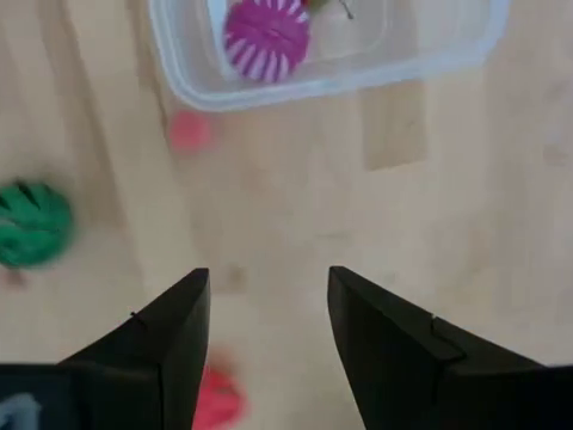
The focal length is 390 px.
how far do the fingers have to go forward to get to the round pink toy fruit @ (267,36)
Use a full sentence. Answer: Moving straight along its axis, the tool tip reaches the level of the round pink toy fruit @ (267,36) after 15.5 cm.
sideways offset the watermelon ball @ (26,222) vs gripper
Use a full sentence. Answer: The left/right displacement of the watermelon ball @ (26,222) relative to the tool tip is 13.7 cm to the left.
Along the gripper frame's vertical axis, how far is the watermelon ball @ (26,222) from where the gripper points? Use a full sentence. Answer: For the arm to point straight at the watermelon ball @ (26,222), its up/down shift in the tool frame is 3.1 cm down.
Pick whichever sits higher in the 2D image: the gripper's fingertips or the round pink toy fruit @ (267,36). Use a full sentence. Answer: The round pink toy fruit @ (267,36) is higher in the 2D image.
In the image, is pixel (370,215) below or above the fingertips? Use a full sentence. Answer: Pixel (370,215) appears above the fingertips in the image.
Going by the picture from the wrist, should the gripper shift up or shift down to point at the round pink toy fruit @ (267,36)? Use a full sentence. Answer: From the wrist cam's viewpoint, getting the tool on the round pink toy fruit @ (267,36) means going up.
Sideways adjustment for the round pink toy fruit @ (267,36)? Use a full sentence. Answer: To line the gripper up with the round pink toy fruit @ (267,36), it needs to move 1.1 cm to the right.
